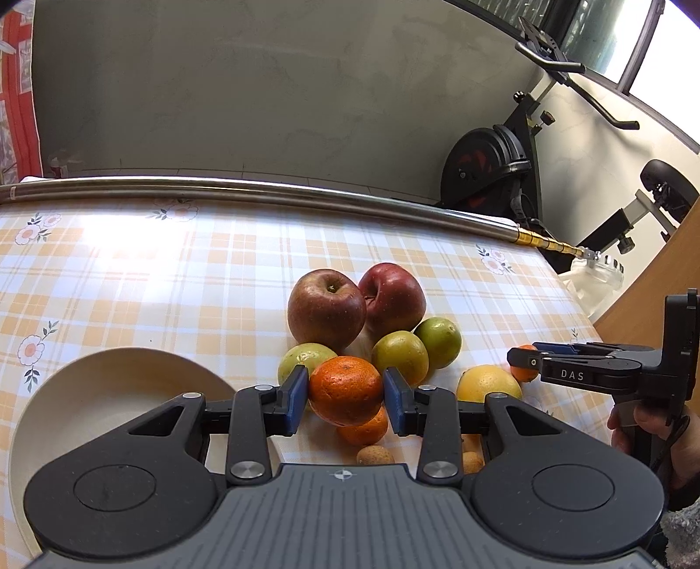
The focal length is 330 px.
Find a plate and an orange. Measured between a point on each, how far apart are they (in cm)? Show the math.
Plate: at (103, 390), depth: about 18.1 cm
Orange: at (346, 388), depth: about 13.0 cm
Difference in the image plane: about 17.5 cm
Depth difference = 18.1 - 13.0 = 5.1 cm
Total distance = sqrt(difference in the image plane^2 + depth difference^2) = sqrt(17.5^2 + 5.1^2) = 18.2 cm
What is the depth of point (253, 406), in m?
0.091
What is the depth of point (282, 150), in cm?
129.1
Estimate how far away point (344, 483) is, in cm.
5.6
